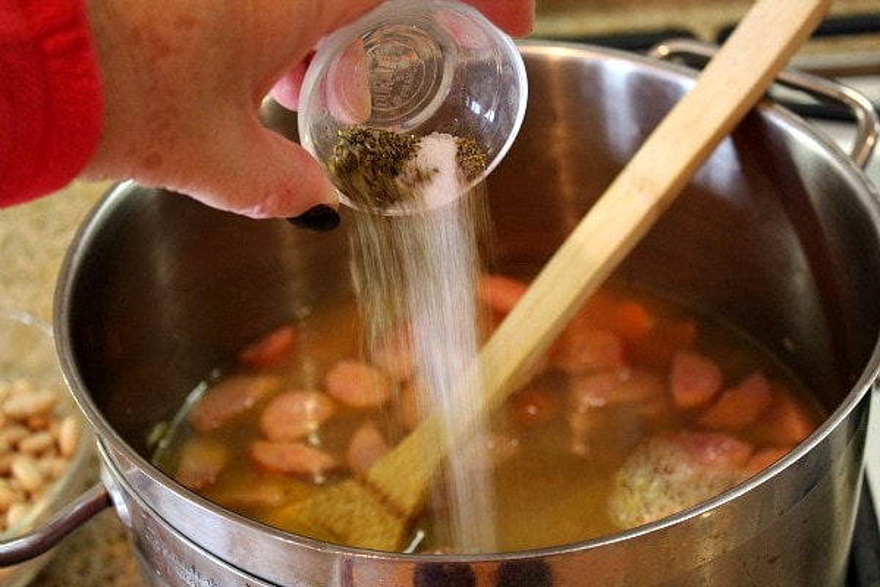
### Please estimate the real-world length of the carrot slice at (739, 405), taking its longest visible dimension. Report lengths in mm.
about 28 millimetres

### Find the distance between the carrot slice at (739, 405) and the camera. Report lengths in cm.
about 63.7 centimetres

